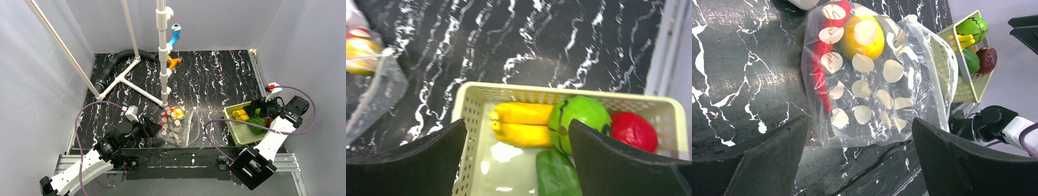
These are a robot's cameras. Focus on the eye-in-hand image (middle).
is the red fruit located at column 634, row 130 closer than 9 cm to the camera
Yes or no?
no

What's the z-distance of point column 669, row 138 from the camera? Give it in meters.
0.221 m

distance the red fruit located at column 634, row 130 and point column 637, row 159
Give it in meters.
0.187 m

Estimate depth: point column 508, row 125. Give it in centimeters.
24.8 cm

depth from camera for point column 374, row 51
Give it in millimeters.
318 mm

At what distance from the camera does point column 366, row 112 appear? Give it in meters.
0.289 m

